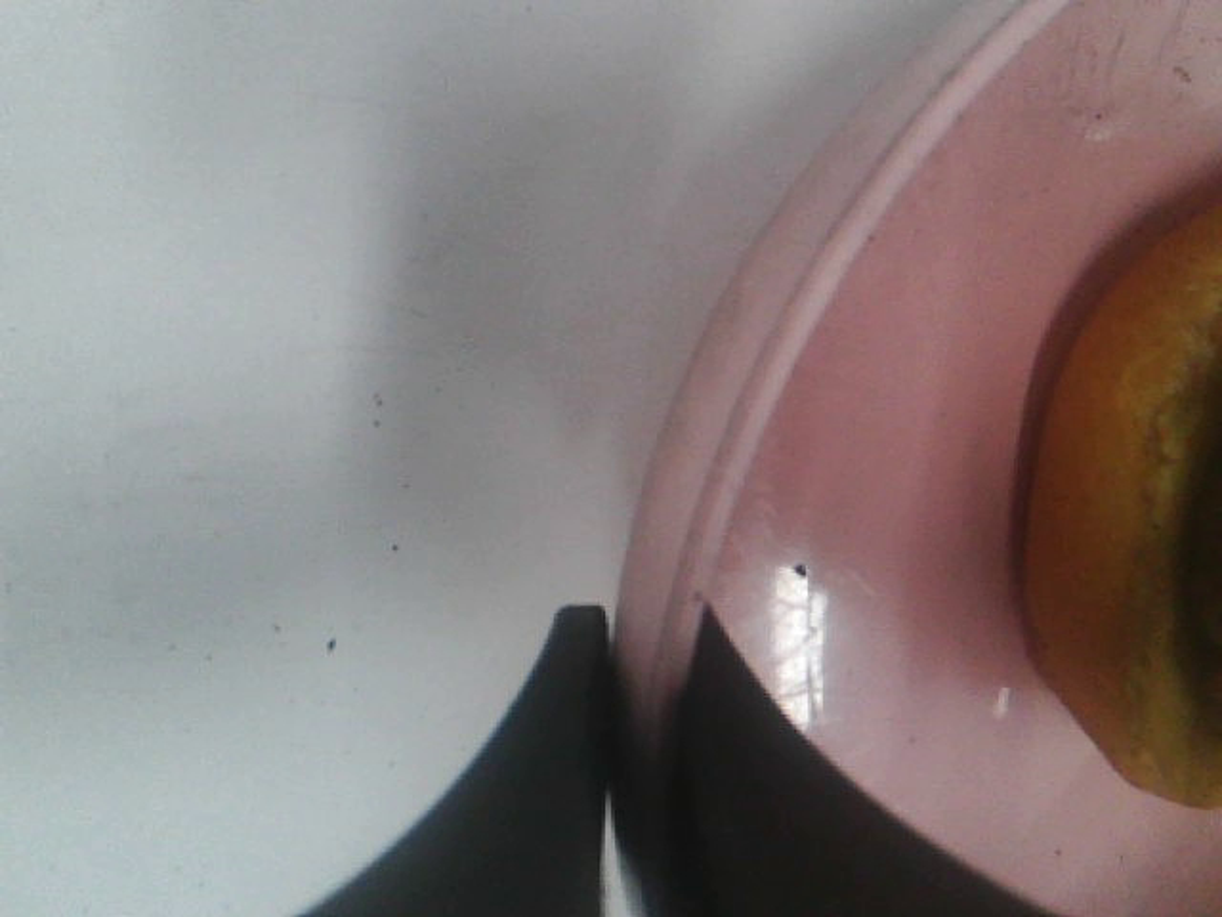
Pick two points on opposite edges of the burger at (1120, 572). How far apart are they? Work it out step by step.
True span ~ 7.6 cm
Edges: (1120, 247), (1120, 772)
Span in the image = 772 - 247 = 525 px
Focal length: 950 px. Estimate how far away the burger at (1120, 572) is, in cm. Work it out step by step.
Distance = focal length * true span / span in the image = 950 * 7.6 / 525 = 13.8 cm
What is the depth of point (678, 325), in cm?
15.0
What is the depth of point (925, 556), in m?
0.140
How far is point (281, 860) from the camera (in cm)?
14.5
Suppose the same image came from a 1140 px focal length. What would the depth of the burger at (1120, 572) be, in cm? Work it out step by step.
Distance = focal length * true span / span in the image = 1140 * 7.6 / 525 = 16.5 cm
